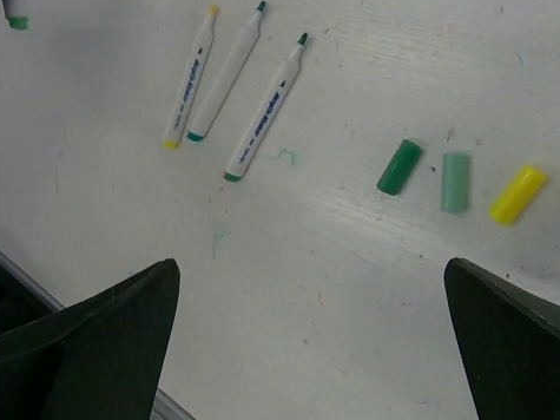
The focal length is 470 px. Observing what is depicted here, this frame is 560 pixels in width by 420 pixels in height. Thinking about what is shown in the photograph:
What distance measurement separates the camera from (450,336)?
246mm

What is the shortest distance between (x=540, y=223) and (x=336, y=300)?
0.128 m

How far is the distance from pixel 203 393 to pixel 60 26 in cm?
36.9

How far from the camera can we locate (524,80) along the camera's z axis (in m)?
0.212

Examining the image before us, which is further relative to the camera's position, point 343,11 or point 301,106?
point 301,106

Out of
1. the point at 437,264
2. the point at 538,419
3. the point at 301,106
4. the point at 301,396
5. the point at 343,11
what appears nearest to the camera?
the point at 538,419

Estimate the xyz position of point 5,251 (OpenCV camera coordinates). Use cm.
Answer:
(-32.3, 4.9, 57.1)

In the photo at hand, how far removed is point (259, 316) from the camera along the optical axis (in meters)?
0.330

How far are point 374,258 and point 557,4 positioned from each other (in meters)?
0.160

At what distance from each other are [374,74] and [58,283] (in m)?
0.401

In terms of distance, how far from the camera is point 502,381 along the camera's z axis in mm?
104

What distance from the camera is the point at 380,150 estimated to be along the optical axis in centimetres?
26.2

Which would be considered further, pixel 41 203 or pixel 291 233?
pixel 41 203

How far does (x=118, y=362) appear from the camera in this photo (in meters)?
0.107

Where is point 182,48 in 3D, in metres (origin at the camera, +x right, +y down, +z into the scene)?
(-0.075, -0.124, 0.357)

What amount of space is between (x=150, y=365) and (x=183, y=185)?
0.251 meters

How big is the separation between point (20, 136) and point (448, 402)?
505 mm

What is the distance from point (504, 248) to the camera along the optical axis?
0.225 meters

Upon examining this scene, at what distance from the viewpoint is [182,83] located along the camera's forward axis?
0.346m

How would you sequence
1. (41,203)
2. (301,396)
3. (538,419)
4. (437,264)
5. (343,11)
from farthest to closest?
(41,203) > (301,396) > (343,11) > (437,264) > (538,419)

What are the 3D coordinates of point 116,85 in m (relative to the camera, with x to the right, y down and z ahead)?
(-0.143, -0.109, 0.411)

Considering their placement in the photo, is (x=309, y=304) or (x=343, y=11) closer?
(x=343, y=11)

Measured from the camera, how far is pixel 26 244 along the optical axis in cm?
53.8
